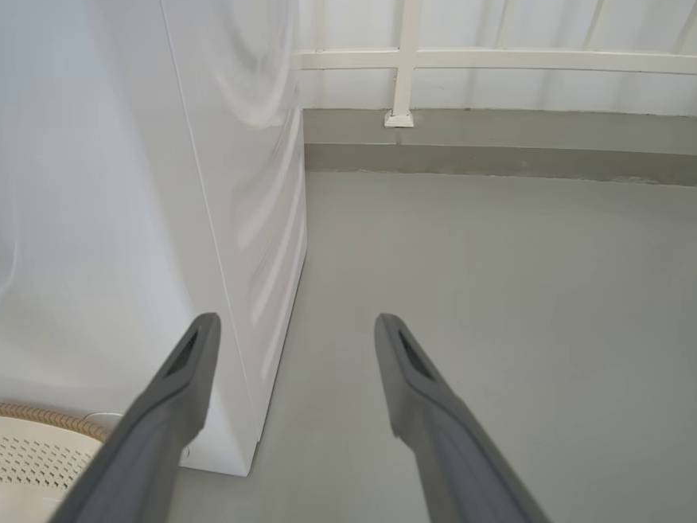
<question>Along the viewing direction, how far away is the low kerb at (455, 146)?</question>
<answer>0.872 m</answer>
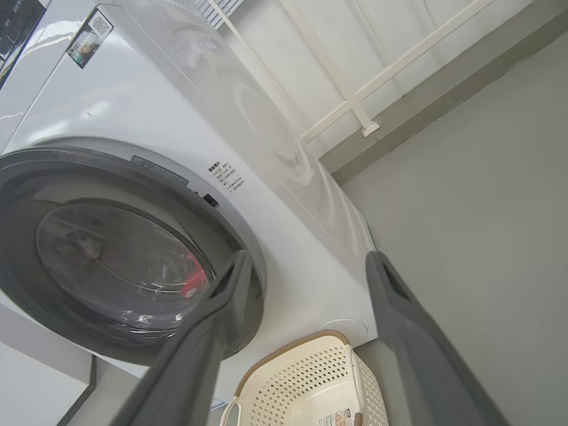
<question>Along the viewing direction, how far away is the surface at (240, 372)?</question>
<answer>0.651 m</answer>
